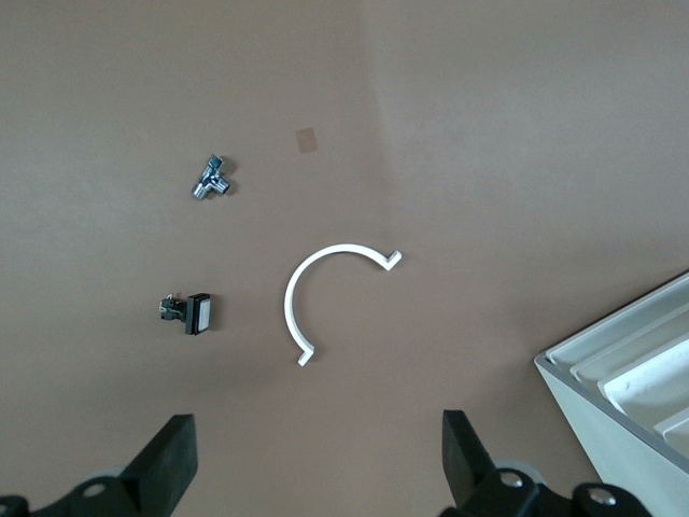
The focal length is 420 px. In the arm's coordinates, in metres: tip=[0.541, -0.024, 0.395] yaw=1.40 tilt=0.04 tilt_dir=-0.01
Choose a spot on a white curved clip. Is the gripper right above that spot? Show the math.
White curved clip: at (340, 248)
Spot straight below the gripper: (338, 272)
Gap right in the image ≈ 0.003 m
Gap up in the image ≈ 0.033 m
Image right, in the arm's axes = (cos(yaw), sin(yaw)) = (cos(1.40), sin(1.40)) = (0.170, 0.985)
Image up, in the arm's axes = (-sin(yaw), cos(yaw)) = (-0.985, 0.170)
Move = gap right * image right + gap up * image up = 0.003 * (0.170, 0.985) + 0.033 * (-0.985, 0.170) = (-0.032, 0.009) m
New position = tip + move = (0.541, -0.024) + (-0.032, 0.009) = (0.509, -0.015) m
Length of the move = sqrt((-0.032)^2 + 0.009^2) = 0.033 m
Lined up (within 0.02 m)? 0.033 >= 0.02, so no
